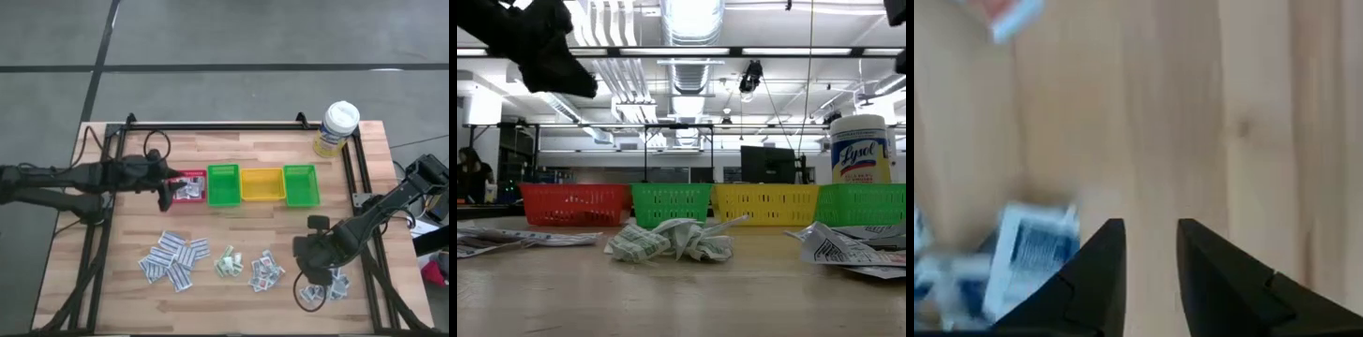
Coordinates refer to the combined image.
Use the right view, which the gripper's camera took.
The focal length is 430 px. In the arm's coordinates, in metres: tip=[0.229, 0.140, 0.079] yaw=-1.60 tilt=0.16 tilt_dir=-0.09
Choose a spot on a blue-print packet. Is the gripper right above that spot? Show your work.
Blue-print packet: at (1032, 250)
Going straight down, the gripper lands at: (1142, 168)
Error right in the picture ≈ -0.048 m
Error up in the picture ≈ -0.031 m
Picture right, in the arm's axes = (cos(yaw), sin(yaw)) = (cos(-1.60), sin(-1.60)) = (-0.029, -1.000)
Picture up, in the arm's axes = (-sin(yaw), cos(yaw)) = (1.000, -0.029)
Move = error right × picture right + error up × picture up = -0.048 × (-0.029, -1.000) + (-0.031) × (1.000, -0.029) = (-0.030, 0.049) m
New position = tip + move = (0.229, 0.140) + (-0.030, 0.049) = (0.199, 0.189) m
Length of the move = √((-0.030)² + 0.049²) = 0.057 m
Lined up (within 0.02 m)? 0.057 ≥ 0.02, so no
